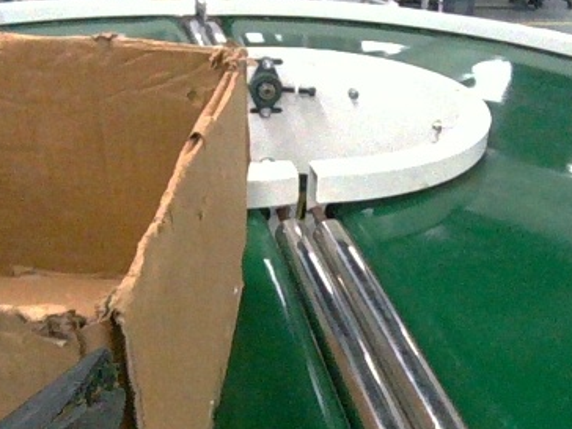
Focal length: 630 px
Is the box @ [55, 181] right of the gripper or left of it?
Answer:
Left.
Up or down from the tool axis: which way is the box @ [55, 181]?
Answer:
Down.
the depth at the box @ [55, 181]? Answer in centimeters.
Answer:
Roughly 47.2 centimeters.
